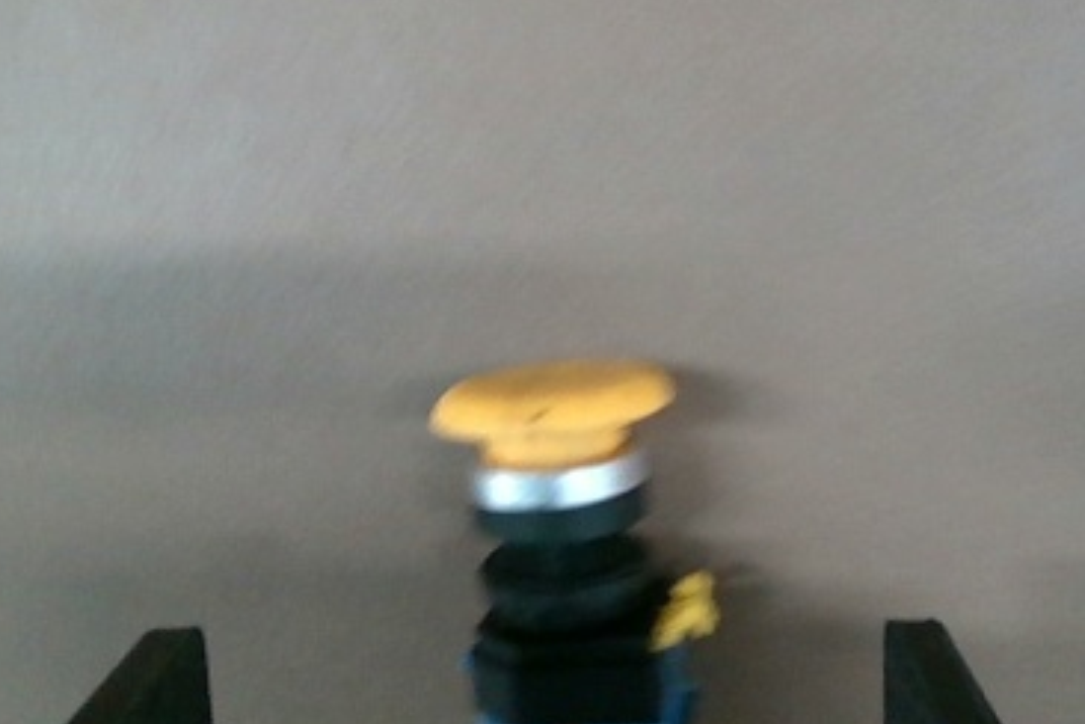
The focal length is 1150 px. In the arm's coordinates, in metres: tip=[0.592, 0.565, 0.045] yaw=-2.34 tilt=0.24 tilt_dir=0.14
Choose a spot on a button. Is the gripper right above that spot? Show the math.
Button: pixel (558, 618)
Going straight down, the gripper lands at: (582, 592)
Offset right in the picture: about -0.004 m
Offset up in the picture: about -0.004 m
Picture right, in the arm's axes = (cos(yaw), sin(yaw)) = (cos(-2.34), sin(-2.34)) = (-0.696, -0.718)
Picture up, in the arm's axes = (-sin(yaw), cos(yaw)) = (0.718, -0.696)
Move = offset right * picture right + offset up * picture up = -0.004 * (-0.696, -0.718) + (-0.004) * (0.718, -0.696) = (0.000, 0.006) m
New position = tip + move = (0.592, 0.565) + (0.000, 0.006) = (0.592, 0.571) m
Distance to move = sqrt(0.000^2 + 0.006^2) = 0.006 m
Lined up (within 0.02 m)? 0.006 < 0.02, so yes
